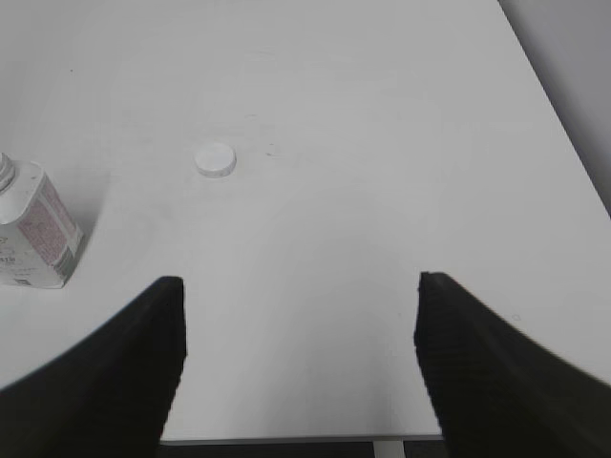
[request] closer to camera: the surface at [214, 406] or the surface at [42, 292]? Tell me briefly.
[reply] The surface at [214, 406] sits closer.
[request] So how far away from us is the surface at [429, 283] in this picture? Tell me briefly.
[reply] Estimated at 0.11 m.
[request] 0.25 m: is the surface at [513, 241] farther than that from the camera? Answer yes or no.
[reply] yes
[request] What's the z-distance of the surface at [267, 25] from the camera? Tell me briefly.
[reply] Roughly 0.62 m from the viewpoint.
